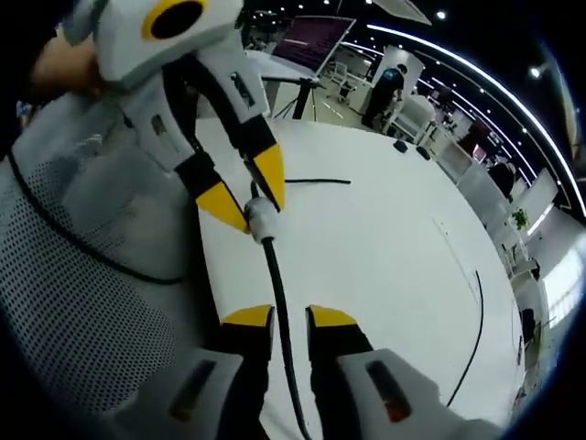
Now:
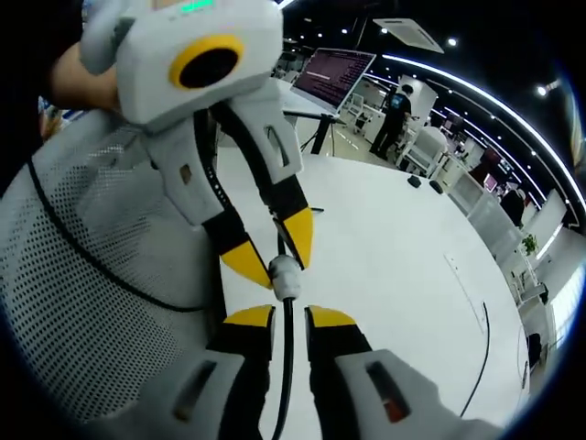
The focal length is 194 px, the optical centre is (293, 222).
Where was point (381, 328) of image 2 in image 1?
[371, 293]
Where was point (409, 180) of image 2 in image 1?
[395, 144]
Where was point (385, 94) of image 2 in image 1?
[369, 64]
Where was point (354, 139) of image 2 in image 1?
[339, 108]
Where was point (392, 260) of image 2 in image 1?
[379, 222]
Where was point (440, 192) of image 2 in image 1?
[428, 158]
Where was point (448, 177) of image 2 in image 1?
[435, 146]
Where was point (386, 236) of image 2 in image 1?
[372, 198]
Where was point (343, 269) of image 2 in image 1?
[328, 231]
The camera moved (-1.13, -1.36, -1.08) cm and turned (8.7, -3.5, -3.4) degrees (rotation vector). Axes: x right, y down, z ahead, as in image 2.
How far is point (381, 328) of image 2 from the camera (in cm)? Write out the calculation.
Match in image 1: (371, 293)
Lens distortion: too large to triangulate
Depth ≈ 25.0 cm
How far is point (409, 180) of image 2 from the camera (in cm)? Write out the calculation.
Match in image 1: (395, 144)
Lens distortion: too large to triangulate
Depth ≈ 73.5 cm
